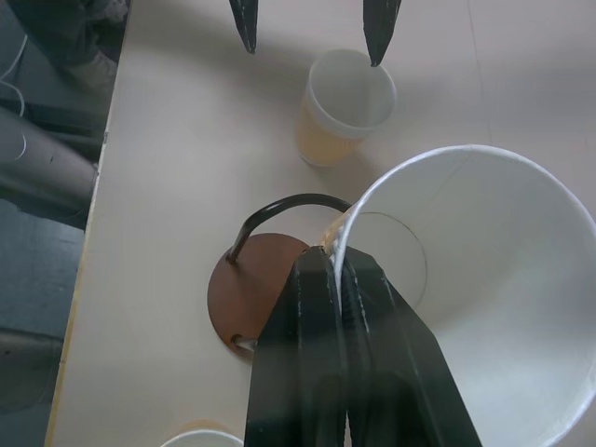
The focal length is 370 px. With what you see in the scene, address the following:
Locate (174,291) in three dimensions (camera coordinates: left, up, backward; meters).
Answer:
(0.094, -0.054, -0.292)

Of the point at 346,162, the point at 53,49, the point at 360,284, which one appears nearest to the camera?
the point at 360,284

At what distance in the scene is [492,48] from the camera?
46.5cm

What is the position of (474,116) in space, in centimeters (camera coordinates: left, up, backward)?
(-21.1, 12.4, -42.4)

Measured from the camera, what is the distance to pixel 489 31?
473 mm

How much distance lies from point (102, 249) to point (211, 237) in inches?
3.37

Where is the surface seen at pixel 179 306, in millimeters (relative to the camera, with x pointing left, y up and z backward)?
(90, -66, -290)

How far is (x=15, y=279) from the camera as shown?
32.73 inches

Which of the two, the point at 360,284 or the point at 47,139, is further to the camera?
the point at 47,139

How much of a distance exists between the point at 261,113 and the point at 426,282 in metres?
0.256

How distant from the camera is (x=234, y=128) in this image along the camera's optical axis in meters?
0.341

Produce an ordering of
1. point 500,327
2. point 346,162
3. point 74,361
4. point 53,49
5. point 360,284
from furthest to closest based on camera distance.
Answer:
point 53,49 → point 346,162 → point 74,361 → point 500,327 → point 360,284

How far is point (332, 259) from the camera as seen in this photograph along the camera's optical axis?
80 millimetres

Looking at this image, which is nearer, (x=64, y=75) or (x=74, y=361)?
(x=74, y=361)

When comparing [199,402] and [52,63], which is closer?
[199,402]

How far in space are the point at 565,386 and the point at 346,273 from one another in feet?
0.197

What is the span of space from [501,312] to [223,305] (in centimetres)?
22.0

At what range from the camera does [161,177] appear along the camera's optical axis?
12.39 inches

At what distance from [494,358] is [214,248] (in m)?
0.237

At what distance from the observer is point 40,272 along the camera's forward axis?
0.847m

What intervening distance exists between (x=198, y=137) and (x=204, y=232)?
0.089 meters

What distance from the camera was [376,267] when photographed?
0.075 meters

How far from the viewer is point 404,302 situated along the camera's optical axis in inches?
2.66
